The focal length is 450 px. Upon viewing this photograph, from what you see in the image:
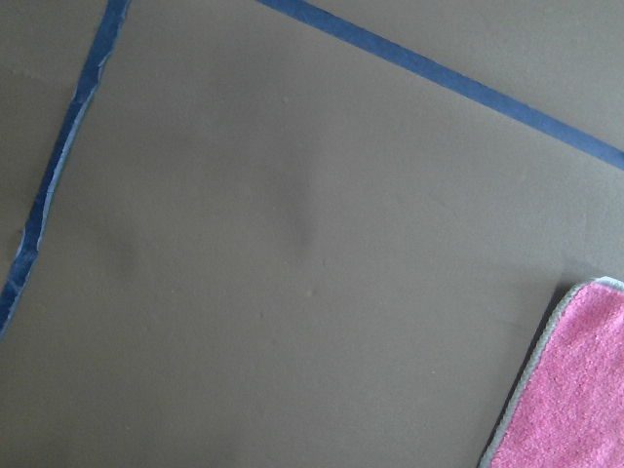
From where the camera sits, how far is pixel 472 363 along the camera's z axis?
10.52 inches

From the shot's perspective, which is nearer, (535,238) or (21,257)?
(21,257)

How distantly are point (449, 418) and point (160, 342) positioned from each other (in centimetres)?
17.2

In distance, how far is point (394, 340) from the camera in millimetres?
259

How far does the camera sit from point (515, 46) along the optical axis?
0.833 feet

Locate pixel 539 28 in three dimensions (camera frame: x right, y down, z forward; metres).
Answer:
(0.128, -0.118, 0.255)

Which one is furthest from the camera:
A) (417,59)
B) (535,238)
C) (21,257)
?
(535,238)

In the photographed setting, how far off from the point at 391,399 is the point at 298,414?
5.4cm

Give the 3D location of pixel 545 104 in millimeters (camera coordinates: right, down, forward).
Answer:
(134, -76, 260)

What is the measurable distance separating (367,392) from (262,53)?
7.62 inches

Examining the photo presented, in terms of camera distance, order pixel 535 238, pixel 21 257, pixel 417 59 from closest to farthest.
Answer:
pixel 21 257
pixel 417 59
pixel 535 238

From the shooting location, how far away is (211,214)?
237 millimetres

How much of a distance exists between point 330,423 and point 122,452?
4.43 inches

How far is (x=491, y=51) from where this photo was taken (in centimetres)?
25.2

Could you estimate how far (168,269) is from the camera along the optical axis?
23.6 cm

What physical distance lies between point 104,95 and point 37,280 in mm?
98

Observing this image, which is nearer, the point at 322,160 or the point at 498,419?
the point at 322,160

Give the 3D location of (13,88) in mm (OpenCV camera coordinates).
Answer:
(-144, -71, 217)

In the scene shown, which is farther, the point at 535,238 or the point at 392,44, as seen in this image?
the point at 535,238

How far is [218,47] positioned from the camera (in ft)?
0.75

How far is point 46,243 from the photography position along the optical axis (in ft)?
0.74

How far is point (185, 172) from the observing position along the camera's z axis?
0.23m

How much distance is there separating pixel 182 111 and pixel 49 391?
159 mm
